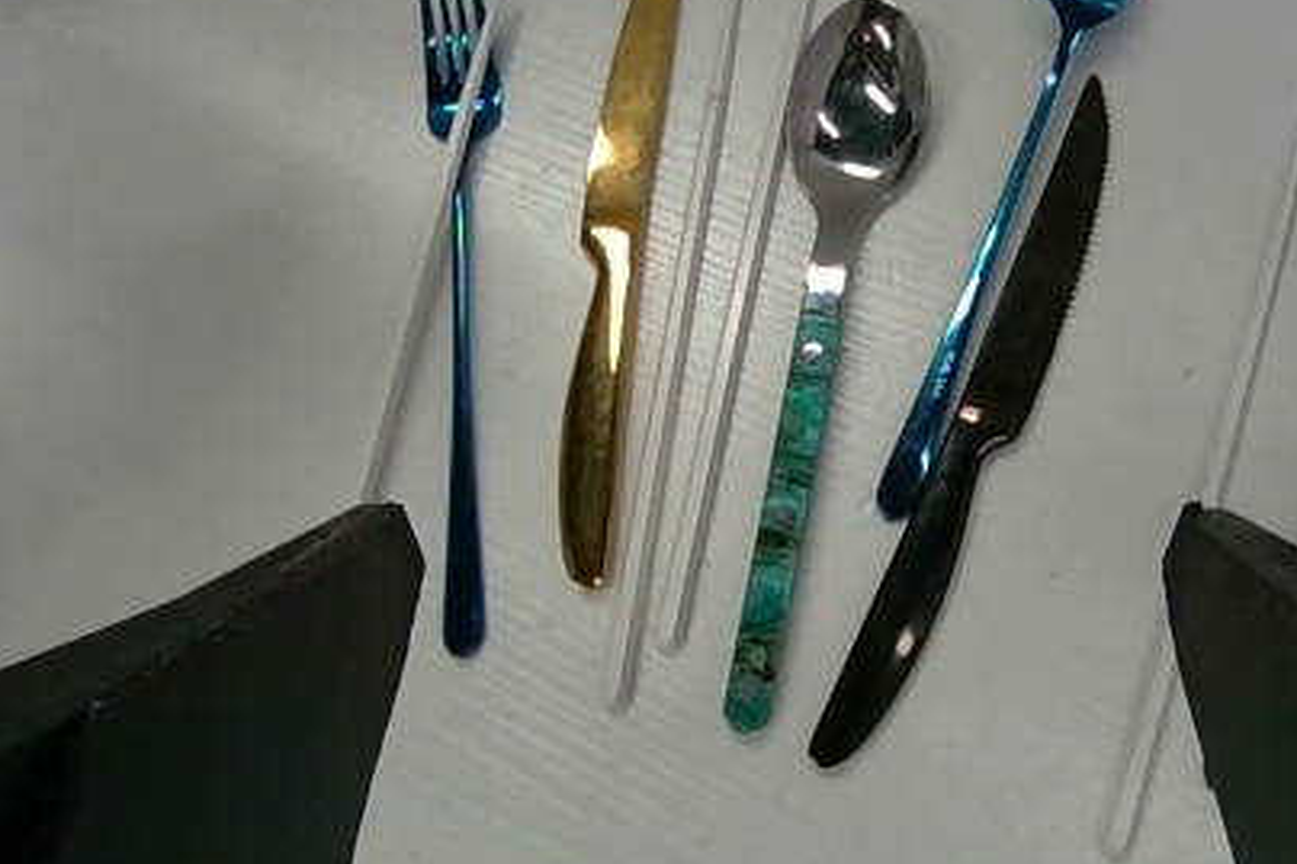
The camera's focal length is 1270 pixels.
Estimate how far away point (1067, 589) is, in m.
0.339
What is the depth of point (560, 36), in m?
0.402
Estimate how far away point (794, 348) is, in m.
0.354
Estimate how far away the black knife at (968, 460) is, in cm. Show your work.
Real size ≈ 19.5 cm
Edges: (842, 763), (1107, 132)
Size in pixels = √((1107 − 842)² + (763 − 132)²) = 684 px
Depth = focal length × real size / size in pixels = 1270 × 19.5 / 684 = 36.2 cm
